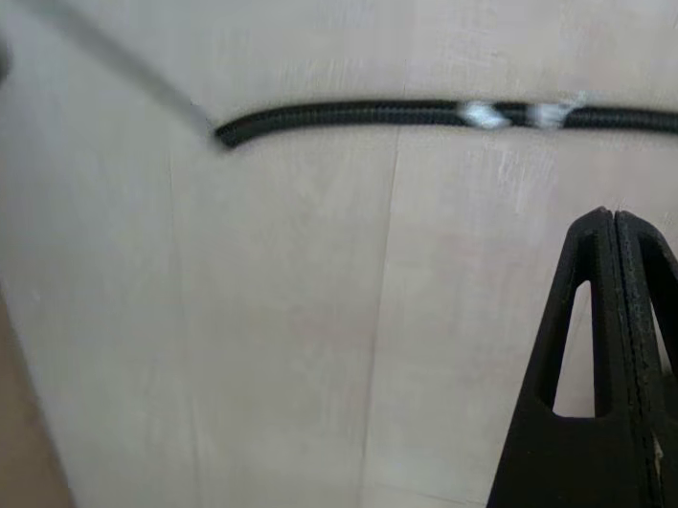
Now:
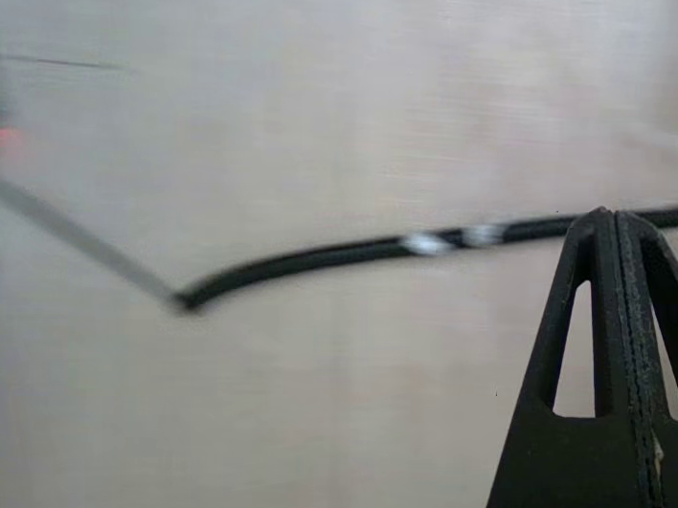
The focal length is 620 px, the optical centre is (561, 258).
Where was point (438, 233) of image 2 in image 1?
[498, 105]
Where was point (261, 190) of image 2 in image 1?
[306, 24]
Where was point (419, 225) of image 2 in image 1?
[481, 91]
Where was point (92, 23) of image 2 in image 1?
out of view
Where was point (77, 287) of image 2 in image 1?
[111, 100]
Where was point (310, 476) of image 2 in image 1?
[347, 317]
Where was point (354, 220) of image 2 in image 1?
[408, 74]
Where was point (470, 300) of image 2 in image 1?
[524, 181]
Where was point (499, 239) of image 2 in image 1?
[560, 124]
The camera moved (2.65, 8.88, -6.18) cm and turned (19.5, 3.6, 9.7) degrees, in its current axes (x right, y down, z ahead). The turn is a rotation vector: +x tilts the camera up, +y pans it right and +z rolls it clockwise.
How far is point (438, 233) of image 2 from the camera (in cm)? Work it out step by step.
In image 1: (498, 105)
Lens distortion: small
Without the rotation = (498, 105) rotated by (-19.5, -3.6, -9.7) degrees = (453, 334)
Disparity in y = 334 − 233 = 101 px
Pixels from centre = 334 − 258 = 76 px
Depth = (focal length × move down − pixels from centre × move ahead) ÷ disparity = (620 × 8.88 − 76 × (-6.18)) ÷ 101 = (5505.6 − (-469.68)) ÷ 101 = 5975.28 ÷ 101 = 59.2 cm
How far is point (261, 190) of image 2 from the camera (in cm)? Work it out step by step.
In image 1: (306, 24)
Lens distortion: small
Without the rotation = (306, 24) rotated by (-19.5, -3.6, -9.7) degrees = (257, 288)
Disparity in y = 288 − 190 = 98 px
Pixels from centre = 288 − 258 = 30 px
Depth = (focal length × move down − pixels from centre × move ahead) ÷ disparity = (620 × 8.88 − 30 × (-6.18)) ÷ 98 = (5505.6 − (-185.4)) ÷ 98 = 5691 ÷ 98 = 58.1 cm
